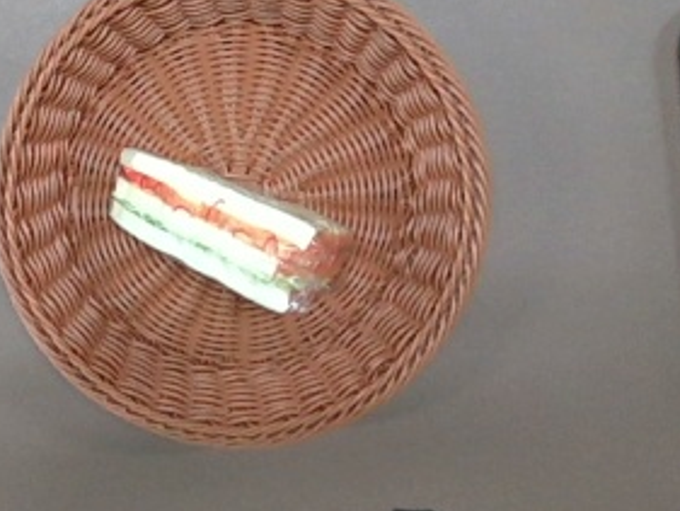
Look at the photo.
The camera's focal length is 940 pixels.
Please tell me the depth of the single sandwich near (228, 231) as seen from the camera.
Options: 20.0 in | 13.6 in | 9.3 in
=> 20.0 in
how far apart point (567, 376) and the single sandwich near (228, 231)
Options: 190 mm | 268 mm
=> 268 mm
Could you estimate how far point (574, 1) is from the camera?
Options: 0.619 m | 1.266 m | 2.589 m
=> 0.619 m
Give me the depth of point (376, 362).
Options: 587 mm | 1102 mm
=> 587 mm
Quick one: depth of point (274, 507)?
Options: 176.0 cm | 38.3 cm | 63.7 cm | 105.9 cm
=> 63.7 cm
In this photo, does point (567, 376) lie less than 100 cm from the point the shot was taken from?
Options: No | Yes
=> Yes
